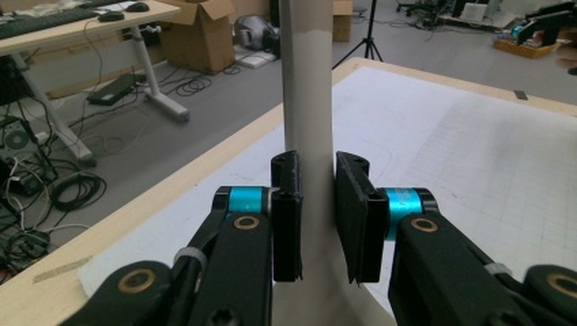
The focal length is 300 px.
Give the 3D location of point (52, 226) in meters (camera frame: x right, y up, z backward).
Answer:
(-0.996, -0.266, -1.235)

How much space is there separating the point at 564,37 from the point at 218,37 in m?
2.201

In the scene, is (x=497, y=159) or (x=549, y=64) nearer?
(x=497, y=159)

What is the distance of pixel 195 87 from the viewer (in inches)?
86.71

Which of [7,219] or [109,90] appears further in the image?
[109,90]

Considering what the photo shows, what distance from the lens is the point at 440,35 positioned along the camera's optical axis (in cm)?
304.1

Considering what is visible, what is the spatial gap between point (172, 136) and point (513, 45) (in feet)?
9.710

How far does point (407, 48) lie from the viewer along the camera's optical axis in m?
2.791

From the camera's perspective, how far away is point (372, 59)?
1959 mm

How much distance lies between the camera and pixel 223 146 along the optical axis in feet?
1.848

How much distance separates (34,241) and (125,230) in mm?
1039

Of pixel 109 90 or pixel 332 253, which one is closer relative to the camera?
pixel 332 253

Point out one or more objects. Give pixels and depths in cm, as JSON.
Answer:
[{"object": "wooden spatula", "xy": [309, 102], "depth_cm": 9.4}]

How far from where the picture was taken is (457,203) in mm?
438

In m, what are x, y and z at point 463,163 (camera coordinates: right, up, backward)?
(0.300, -0.001, -0.506)

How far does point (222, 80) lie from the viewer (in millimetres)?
2276

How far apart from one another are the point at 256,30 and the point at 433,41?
5.777 feet

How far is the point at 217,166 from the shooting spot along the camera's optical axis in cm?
51.5
